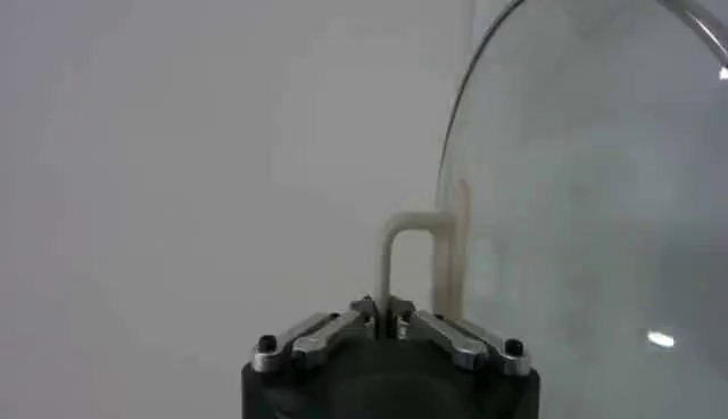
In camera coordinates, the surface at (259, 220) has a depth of 21 in.
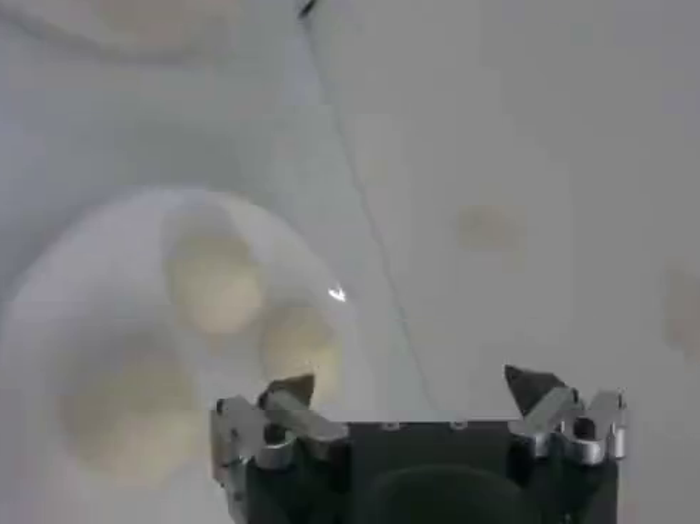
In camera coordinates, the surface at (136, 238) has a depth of 15 in.
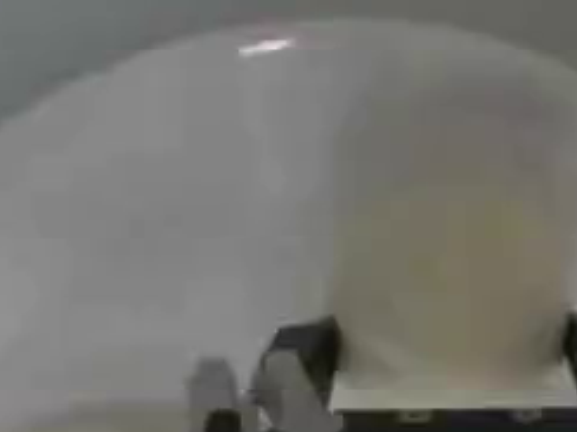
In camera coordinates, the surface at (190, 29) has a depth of 8 in.
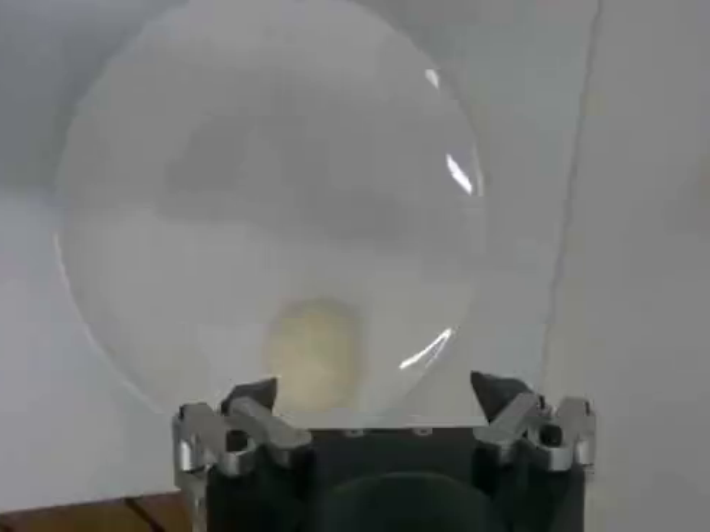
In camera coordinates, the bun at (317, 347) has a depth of 15 in.
